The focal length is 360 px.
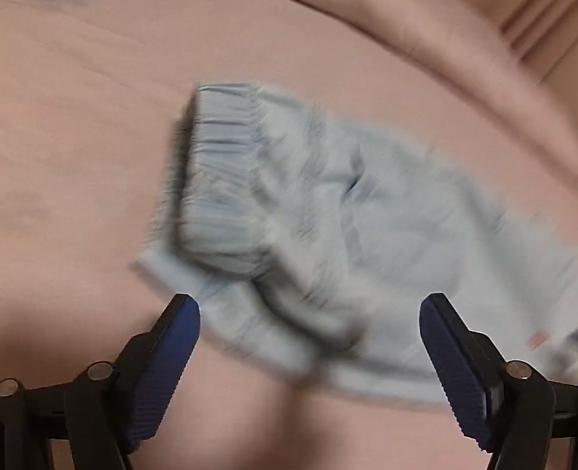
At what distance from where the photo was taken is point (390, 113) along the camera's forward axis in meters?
0.337

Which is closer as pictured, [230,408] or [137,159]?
[230,408]

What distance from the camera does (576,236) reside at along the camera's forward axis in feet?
1.576

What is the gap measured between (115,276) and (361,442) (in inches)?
5.52

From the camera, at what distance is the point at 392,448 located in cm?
16.0

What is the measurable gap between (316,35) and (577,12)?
148.3 centimetres

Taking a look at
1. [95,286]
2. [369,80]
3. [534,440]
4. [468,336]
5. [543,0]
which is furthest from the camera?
[543,0]

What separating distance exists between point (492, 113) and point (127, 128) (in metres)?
0.626

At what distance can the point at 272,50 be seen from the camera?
0.305m

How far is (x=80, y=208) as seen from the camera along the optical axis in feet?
0.509

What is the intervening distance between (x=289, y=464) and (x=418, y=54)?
556mm

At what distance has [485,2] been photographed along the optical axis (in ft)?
3.505

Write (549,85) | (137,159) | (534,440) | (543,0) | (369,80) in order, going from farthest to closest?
(549,85)
(543,0)
(369,80)
(137,159)
(534,440)

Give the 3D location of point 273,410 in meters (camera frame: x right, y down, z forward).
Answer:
(-0.008, 0.079, 0.150)

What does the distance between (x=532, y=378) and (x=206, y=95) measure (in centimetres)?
17.5

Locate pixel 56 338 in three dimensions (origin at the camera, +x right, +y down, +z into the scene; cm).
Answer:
(-9.6, 4.4, 12.2)

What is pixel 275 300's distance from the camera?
0.520 feet

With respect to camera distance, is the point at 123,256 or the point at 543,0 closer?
the point at 123,256

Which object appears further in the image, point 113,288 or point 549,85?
point 549,85

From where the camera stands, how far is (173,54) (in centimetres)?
24.0

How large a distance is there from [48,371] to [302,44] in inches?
14.04

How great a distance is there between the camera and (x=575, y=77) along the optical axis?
104.8 centimetres

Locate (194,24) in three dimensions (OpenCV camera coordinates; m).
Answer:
(-0.088, -0.183, 0.273)
